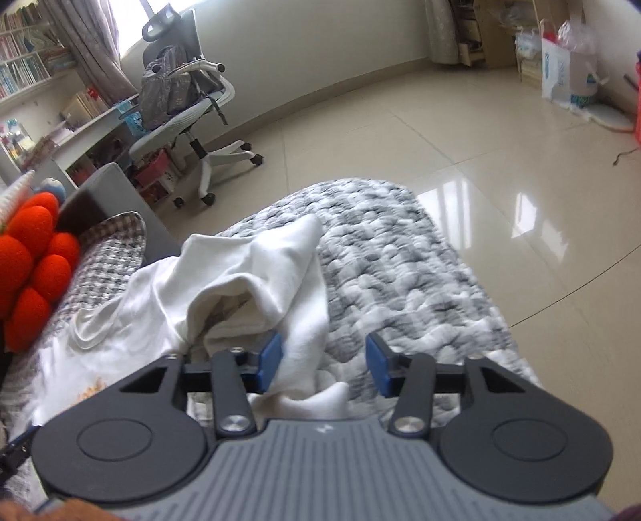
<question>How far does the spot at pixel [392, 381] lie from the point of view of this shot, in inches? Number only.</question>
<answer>3.7</answer>
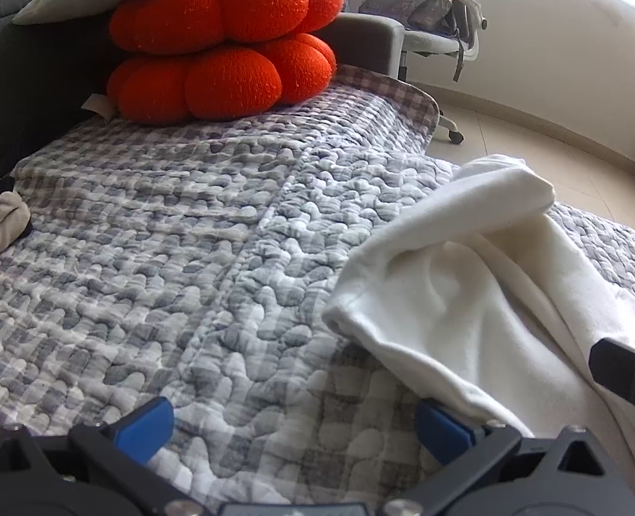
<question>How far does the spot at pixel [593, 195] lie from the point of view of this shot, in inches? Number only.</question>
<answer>53.2</answer>
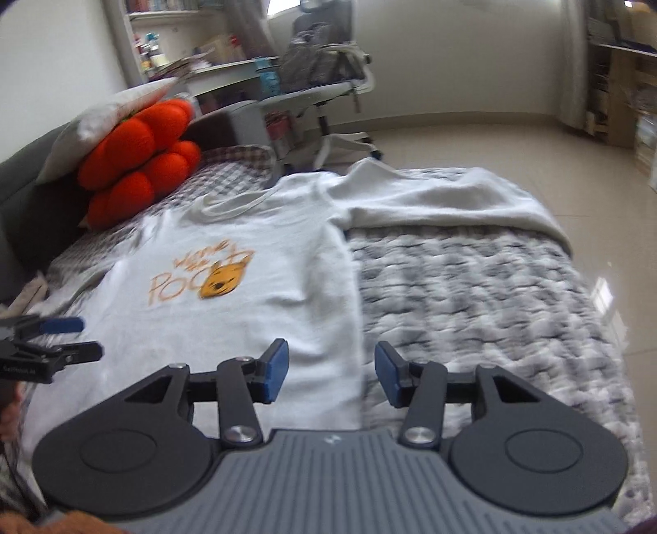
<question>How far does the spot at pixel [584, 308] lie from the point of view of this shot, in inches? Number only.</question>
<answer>6.5</answer>
